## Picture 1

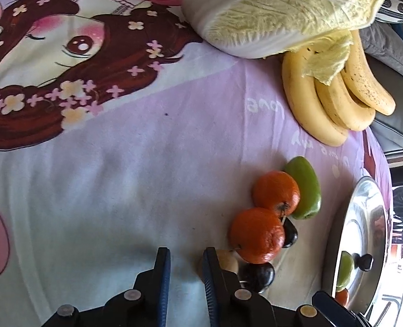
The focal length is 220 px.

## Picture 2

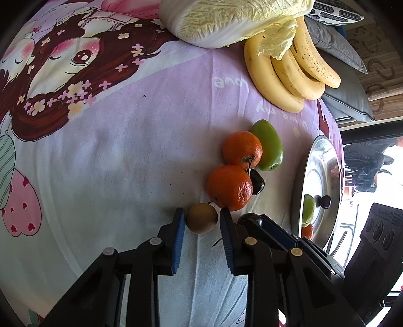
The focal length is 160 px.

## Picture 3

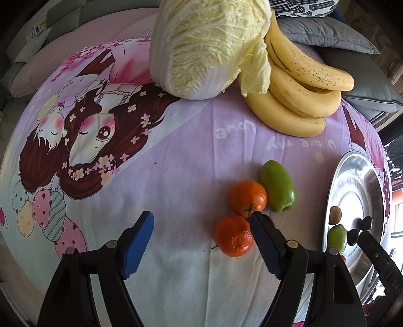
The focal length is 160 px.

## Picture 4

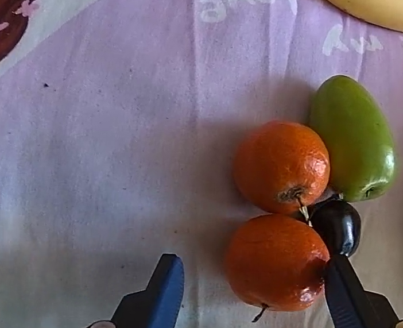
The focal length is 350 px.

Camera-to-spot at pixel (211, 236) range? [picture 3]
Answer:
14.7 cm
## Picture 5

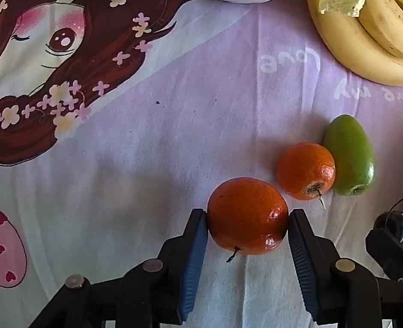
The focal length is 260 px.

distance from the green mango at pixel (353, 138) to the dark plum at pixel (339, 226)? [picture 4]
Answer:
3.7 cm
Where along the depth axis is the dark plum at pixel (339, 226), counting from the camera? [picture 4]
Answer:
13.4 cm
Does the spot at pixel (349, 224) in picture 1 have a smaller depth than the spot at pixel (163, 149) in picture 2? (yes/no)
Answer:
no
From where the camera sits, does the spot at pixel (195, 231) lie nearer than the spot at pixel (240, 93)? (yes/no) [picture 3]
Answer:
yes
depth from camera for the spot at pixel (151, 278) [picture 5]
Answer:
7.5 cm
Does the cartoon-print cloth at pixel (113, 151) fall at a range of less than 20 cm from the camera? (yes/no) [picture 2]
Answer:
yes
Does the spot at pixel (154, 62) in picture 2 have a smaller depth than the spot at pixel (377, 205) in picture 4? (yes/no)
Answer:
yes
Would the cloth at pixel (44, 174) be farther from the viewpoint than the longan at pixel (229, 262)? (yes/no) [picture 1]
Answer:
no
